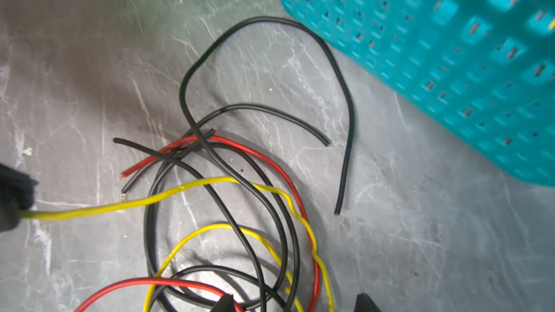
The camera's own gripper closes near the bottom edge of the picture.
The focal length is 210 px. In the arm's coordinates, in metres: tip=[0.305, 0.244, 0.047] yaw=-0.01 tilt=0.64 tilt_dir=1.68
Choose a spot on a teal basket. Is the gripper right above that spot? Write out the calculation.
Teal basket: pixel (501, 66)
Where the gripper would land: (305, 285)
Gap right in the image ≈ 0.068 m
Gap up in the image ≈ 0.082 m
Image right, in the arm's axes = (cos(yaw), sin(yaw)) = (cos(-0.01), sin(-0.01)) = (1.000, -0.010)
Image up, in the arm's axes = (-sin(yaw), cos(yaw)) = (0.010, 1.000)
Move = gap right * image right + gap up * image up = 0.068 * (1.000, -0.010) + 0.082 * (0.010, 1.000) = (0.069, 0.081) m
Target = tip + move = (0.305, 0.244) + (0.069, 0.081) = (0.374, 0.325) m
Length of the move = sqrt(0.069^2 + 0.081^2) = 0.106 m
Lined up (within 0.02 m)? 0.106 >= 0.02, so no
